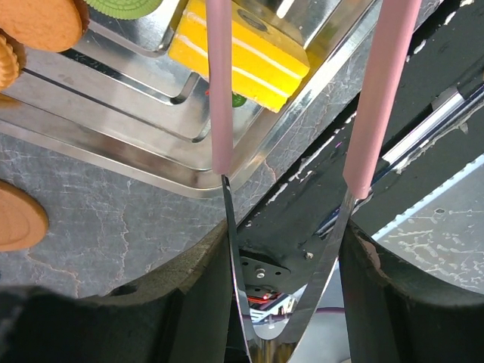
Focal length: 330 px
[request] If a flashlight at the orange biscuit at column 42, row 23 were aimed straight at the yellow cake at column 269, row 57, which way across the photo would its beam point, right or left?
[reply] right
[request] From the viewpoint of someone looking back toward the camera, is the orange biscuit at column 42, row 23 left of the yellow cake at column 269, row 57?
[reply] no
